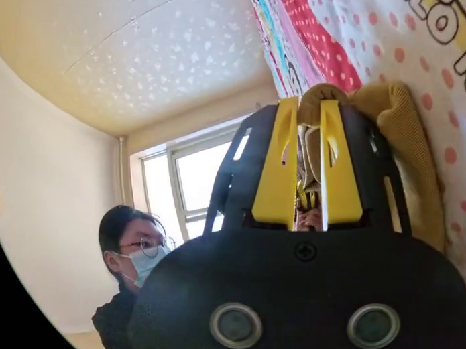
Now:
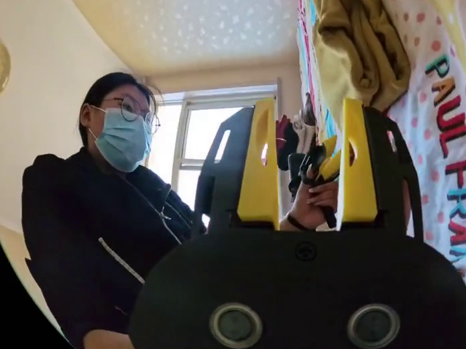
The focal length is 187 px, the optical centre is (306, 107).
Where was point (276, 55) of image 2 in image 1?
[249, 80]
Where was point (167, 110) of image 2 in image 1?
[154, 164]
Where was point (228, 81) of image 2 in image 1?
[206, 120]
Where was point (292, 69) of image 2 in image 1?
[269, 89]
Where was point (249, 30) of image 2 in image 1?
[212, 64]
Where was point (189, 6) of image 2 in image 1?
[140, 57]
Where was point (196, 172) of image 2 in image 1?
[203, 221]
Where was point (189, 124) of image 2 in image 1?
[180, 174]
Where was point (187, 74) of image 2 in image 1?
[162, 122]
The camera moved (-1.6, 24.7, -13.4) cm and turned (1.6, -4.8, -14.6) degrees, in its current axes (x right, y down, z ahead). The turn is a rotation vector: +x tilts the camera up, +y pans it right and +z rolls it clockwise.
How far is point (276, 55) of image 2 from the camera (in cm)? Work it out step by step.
Match in image 1: (249, 80)
Lens distortion: small
Corrected for the turn = (249, 80) rotated by (-1.6, 4.8, 14.6) degrees = (273, 75)
Shift in y = 75 − 55 = 20 px
Pixels from centre = 75 − 107 = -32 px
Depth = (focal length × move down − pixels from centre × move ahead) ÷ shift = (187 × 24.7 − (-32) × (-13.4)) ÷ 20 = (4618.9 − 428.8) ÷ 20 = 4190.1 ÷ 20 = 209.5 cm
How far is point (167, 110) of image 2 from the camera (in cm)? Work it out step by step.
Match in image 1: (154, 164)
Lens distortion: too large to triangulate
Estimated depth ≈ 219.6 cm
